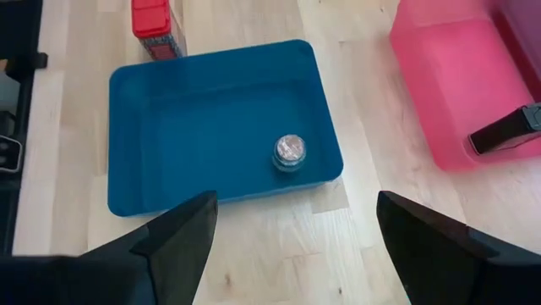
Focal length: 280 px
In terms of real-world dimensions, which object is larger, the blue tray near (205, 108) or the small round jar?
blue tray

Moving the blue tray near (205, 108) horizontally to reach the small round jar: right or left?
right

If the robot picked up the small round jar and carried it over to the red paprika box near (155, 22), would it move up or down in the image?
up

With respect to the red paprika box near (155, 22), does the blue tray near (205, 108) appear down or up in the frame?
down

